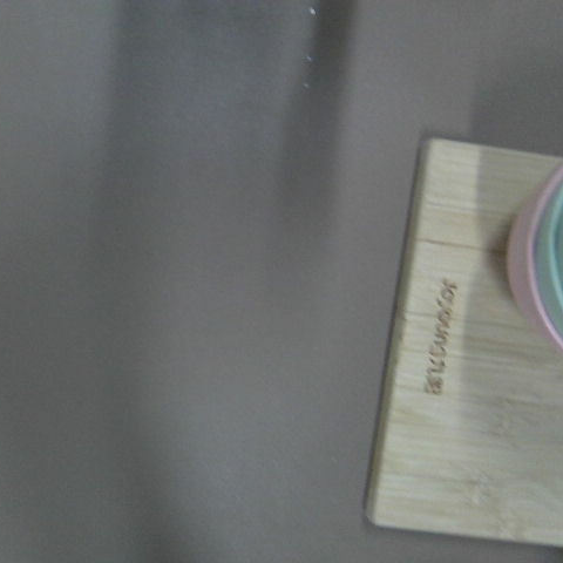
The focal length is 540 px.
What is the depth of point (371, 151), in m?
0.34
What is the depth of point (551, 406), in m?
0.33
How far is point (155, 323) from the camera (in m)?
0.34
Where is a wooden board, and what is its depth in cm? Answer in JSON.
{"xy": [480, 458], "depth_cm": 33.2}
